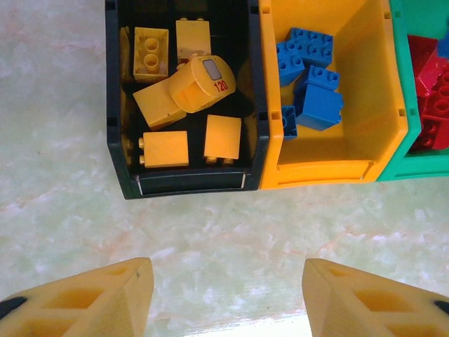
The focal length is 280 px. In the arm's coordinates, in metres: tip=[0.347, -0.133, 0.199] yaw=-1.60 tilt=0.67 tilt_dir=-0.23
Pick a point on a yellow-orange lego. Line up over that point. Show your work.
Yellow-orange lego: at (223, 130)
Going straight down, the gripper lands at: (198, 224)
Offset right in the picture ≈ 0.018 m
Offset up in the picture ≈ 0.088 m
Picture right, in the arm's axes = (cos(yaw), sin(yaw)) = (cos(-1.60), sin(-1.60)) = (-0.029, -1.000)
Picture up, in the arm's axes = (-sin(yaw), cos(yaw)) = (1.000, -0.029)
Move = offset right * picture right + offset up * picture up = 0.018 * (-0.029, -1.000) + 0.088 * (1.000, -0.029) = (0.087, -0.021) m
Goal = tip + move = (0.347, -0.133) + (0.087, -0.021) = (0.434, -0.154) m
Distance to move = sqrt(0.087^2 + (-0.021)^2) = 0.089 m
Already lined up (within 0.02 m)? 0.089 >= 0.02, so no
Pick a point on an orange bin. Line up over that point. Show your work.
Orange bin: at (351, 152)
Going straight down, the gripper lands at: (198, 224)
Offset right in the picture ≈ 0.159 m
Offset up in the picture ≈ 0.077 m
Picture right, in the arm's axes = (cos(yaw), sin(yaw)) = (cos(-1.60), sin(-1.60)) = (-0.029, -1.000)
Picture up, in the arm's axes = (-sin(yaw), cos(yaw)) = (1.000, -0.029)
Move = offset right * picture right + offset up * picture up = 0.159 * (-0.029, -1.000) + 0.077 * (1.000, -0.029) = (0.072, -0.161) m
Goal = tip + move = (0.347, -0.133) + (0.072, -0.161) = (0.419, -0.294) m
Distance to move = sqrt(0.072^2 + (-0.161)^2) = 0.176 m
Already lined up (within 0.02 m)? 0.176 >= 0.02, so no
